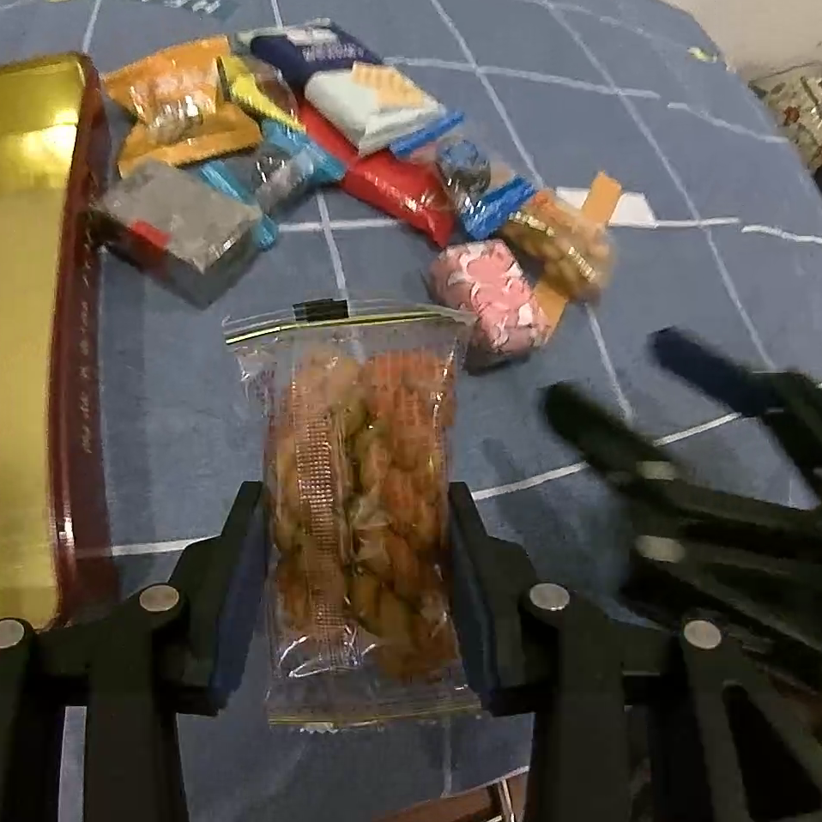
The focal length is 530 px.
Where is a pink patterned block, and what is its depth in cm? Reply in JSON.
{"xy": [479, 278], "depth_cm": 20.7}
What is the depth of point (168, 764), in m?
0.049
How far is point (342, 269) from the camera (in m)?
0.225
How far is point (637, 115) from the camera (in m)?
0.327
